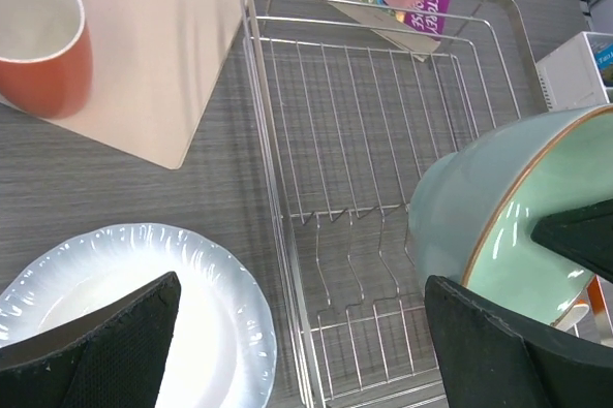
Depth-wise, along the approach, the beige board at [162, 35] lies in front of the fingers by 32.8 cm.
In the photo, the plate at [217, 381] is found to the left of the gripper.
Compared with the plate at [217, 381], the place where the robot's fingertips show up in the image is higher.
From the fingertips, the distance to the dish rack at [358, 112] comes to 36.5 cm.
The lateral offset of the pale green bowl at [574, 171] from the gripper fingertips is 12.4 cm right.
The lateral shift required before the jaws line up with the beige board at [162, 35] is 14.7 cm left.
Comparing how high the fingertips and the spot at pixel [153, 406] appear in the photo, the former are higher.
